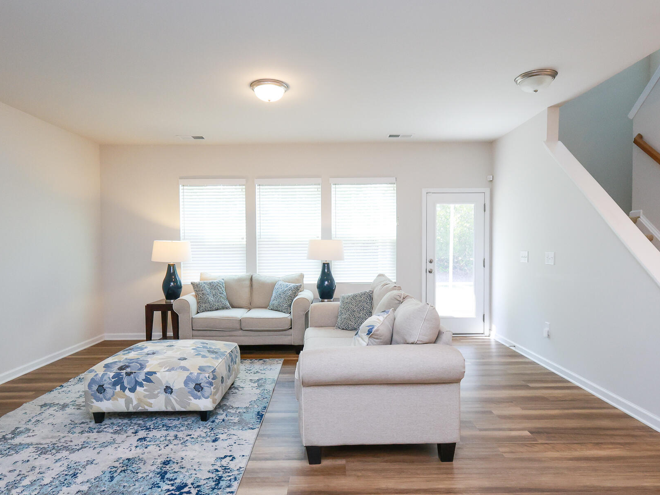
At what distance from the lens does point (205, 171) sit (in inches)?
234

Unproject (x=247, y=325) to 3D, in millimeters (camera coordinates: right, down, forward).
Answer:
(-973, 915, 5055)

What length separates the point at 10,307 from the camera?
13.6ft

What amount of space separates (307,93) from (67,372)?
3660 mm

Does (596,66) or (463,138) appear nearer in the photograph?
(596,66)

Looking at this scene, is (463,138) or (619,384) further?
(463,138)

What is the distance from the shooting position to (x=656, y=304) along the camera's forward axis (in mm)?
3022

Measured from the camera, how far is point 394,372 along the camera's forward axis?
2442 mm

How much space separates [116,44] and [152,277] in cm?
361

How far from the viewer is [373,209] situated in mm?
5997

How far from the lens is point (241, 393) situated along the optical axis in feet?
12.0

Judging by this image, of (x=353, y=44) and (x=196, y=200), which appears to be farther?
(x=196, y=200)

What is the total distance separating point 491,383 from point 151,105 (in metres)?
4.17

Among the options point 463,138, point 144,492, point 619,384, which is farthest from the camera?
point 463,138

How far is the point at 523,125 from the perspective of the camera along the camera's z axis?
5012 mm

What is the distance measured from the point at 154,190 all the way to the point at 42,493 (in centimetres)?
434

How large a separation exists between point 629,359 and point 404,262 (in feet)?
10.00

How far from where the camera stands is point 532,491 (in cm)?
223

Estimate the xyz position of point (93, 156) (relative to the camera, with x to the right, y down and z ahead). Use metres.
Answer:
(-3.19, -1.23, 5.73)

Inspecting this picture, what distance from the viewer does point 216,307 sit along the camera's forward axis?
211 inches

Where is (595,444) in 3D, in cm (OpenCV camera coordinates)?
(167, 124, 276)

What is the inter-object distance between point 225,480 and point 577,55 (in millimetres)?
3677

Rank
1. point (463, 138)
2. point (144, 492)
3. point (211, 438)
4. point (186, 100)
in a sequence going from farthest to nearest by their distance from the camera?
point (463, 138)
point (186, 100)
point (211, 438)
point (144, 492)
